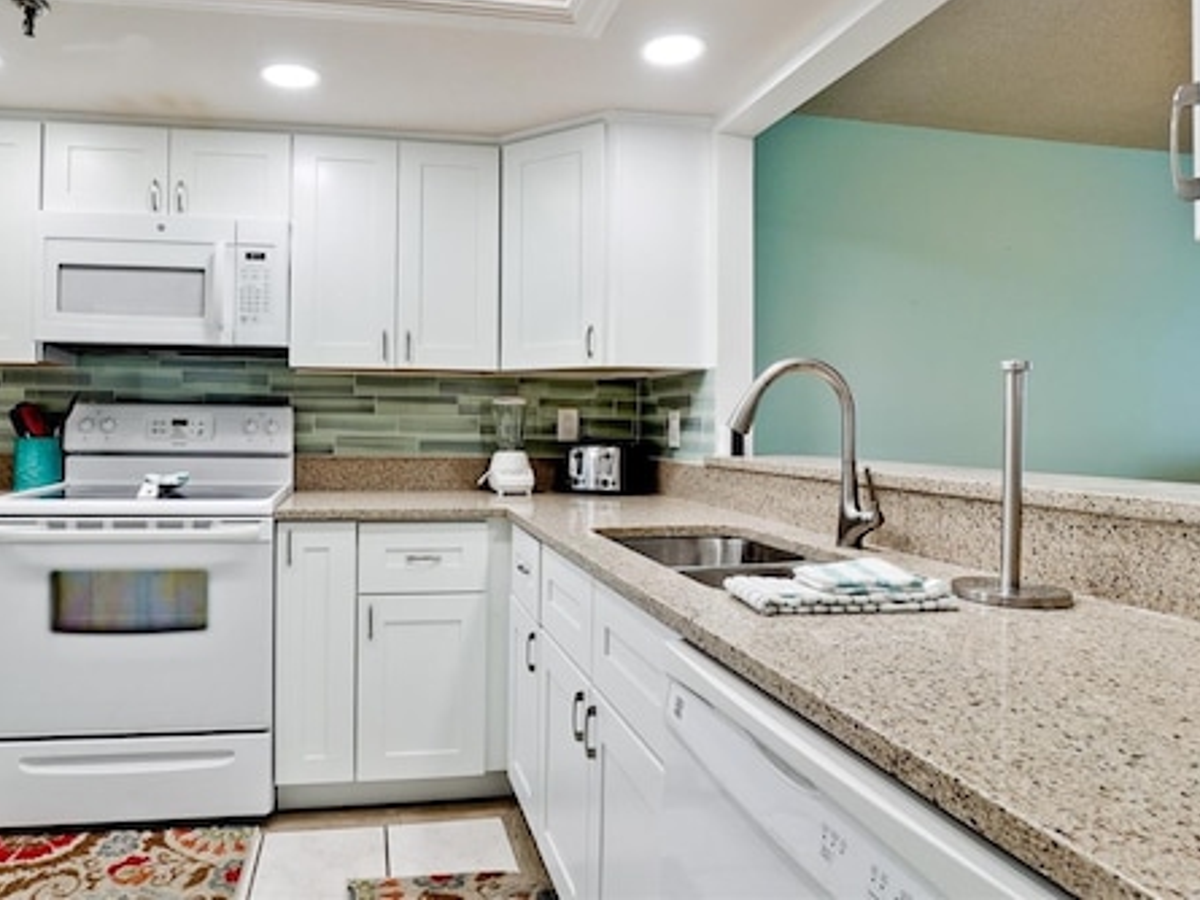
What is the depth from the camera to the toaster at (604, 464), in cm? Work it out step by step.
Edge pixels: (564, 469), (655, 469)
Real size across the line of sight ≈ 30.4 cm
Size in the image = 655 - 564 = 91 px
Focal length ≈ 840 px
Distance from the camera = focal length * real size / size in the image = 840 * 30.4 / 91 = 280.6 cm
